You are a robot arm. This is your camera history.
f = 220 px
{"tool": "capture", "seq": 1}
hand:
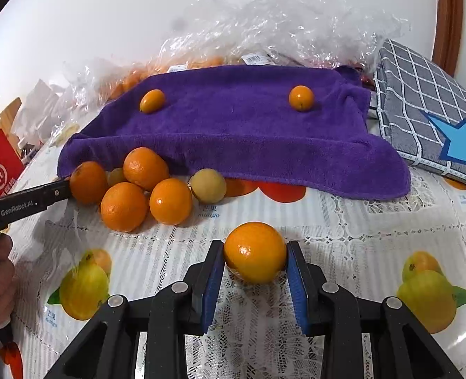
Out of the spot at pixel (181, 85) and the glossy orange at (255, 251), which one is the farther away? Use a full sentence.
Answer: Depth comparison of the spot at pixel (181, 85) and the glossy orange at (255, 251): the farther is the spot at pixel (181, 85).
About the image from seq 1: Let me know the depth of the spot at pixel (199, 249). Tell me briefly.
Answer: The spot at pixel (199, 249) sits 14.3cm from the camera.
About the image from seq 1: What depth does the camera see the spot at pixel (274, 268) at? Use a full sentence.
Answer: The distance from the camera to the spot at pixel (274, 268) is 10.2cm.
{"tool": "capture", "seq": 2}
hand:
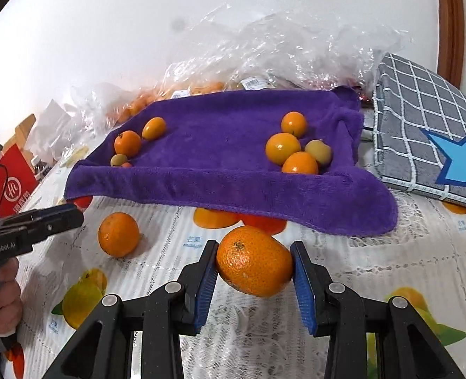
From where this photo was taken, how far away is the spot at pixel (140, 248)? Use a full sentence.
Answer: From the viewpoint of this photo, the spot at pixel (140, 248) is 17.6cm away.
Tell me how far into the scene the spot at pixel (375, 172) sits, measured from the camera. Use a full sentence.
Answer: The picture puts the spot at pixel (375, 172) at a depth of 18.2cm.
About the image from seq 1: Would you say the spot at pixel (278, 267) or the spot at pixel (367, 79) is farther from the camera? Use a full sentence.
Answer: From the camera's viewpoint, the farther of the spot at pixel (278, 267) and the spot at pixel (367, 79) is the spot at pixel (367, 79).
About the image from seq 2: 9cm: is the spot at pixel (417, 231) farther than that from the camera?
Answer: Yes.
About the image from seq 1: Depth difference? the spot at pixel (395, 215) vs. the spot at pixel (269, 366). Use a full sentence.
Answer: Along the viewing axis, the spot at pixel (395, 215) lies beyond the spot at pixel (269, 366) by 4.9cm.
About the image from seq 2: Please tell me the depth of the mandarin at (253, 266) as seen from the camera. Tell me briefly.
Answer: The depth of the mandarin at (253, 266) is 9.7cm.
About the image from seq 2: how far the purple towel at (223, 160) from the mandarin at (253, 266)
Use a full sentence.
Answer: The 3D distance between the purple towel at (223, 160) and the mandarin at (253, 266) comes to 16.2cm.
